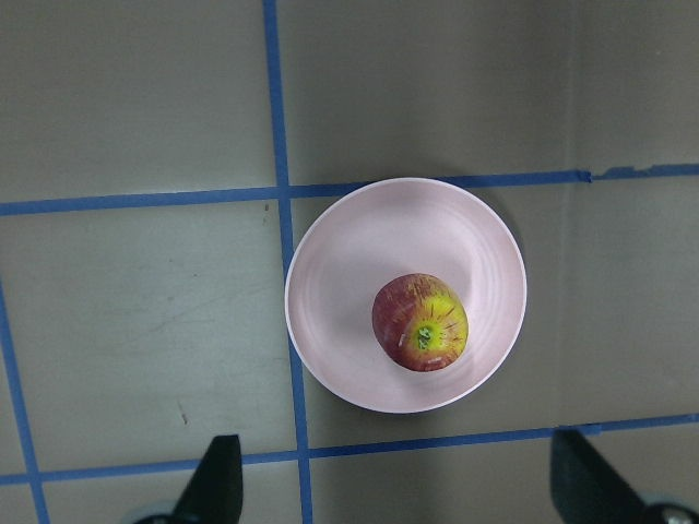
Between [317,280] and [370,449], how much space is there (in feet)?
0.528

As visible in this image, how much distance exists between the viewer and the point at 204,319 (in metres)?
0.401

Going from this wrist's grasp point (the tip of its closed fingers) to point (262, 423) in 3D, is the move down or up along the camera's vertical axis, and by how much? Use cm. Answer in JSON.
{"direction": "down", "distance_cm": 7.8}

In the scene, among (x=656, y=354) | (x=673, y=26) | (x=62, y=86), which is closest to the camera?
(x=62, y=86)

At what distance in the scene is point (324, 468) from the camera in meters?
0.439

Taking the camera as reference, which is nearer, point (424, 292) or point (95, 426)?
point (424, 292)

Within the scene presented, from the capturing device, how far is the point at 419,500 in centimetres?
45.7

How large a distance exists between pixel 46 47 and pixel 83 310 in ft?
0.628

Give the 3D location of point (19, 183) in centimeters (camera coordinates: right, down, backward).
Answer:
(-24.3, -5.6, -36.6)

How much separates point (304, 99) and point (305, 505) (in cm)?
34.3

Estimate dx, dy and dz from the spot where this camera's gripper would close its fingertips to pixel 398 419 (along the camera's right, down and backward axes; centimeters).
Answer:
(2.6, 7.9, -27.8)

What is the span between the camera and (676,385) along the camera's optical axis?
0.463 m

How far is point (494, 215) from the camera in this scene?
388 millimetres

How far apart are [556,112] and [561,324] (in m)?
0.178

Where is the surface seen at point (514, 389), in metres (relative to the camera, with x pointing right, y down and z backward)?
(0.142, 0.113, -0.445)

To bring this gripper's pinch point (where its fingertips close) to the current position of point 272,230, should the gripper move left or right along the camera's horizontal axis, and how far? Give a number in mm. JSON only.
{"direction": "left", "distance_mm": 75}

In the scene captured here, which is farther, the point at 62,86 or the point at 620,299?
the point at 620,299

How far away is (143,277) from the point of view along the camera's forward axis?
38.9 cm

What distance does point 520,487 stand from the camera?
1.532 feet

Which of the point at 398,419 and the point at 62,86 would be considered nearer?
the point at 62,86

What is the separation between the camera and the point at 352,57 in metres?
0.374

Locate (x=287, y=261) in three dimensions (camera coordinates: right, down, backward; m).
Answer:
(-0.053, 0.000, -0.399)

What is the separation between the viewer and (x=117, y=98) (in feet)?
1.187

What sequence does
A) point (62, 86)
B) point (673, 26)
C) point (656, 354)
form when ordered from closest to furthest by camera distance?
1. point (62, 86)
2. point (673, 26)
3. point (656, 354)

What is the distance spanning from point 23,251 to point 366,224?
0.258m

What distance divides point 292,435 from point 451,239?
0.212 m

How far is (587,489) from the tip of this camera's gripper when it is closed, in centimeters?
5.8
